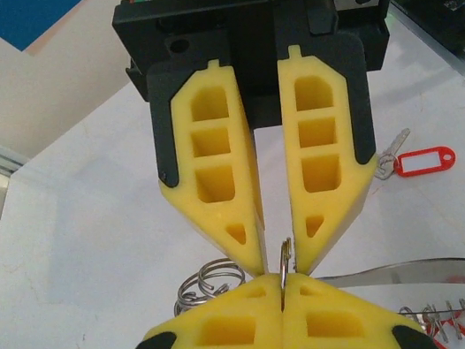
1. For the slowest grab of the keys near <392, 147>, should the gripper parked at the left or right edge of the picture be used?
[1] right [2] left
2
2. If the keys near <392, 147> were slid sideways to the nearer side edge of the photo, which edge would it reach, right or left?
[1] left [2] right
2
